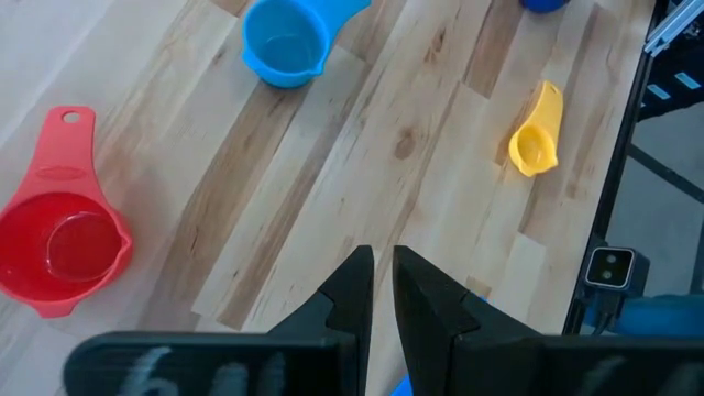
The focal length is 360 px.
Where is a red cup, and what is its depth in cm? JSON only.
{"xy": [64, 234], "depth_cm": 26.9}
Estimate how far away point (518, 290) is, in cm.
38.6
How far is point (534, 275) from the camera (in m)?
0.394
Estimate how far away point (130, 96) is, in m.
0.298
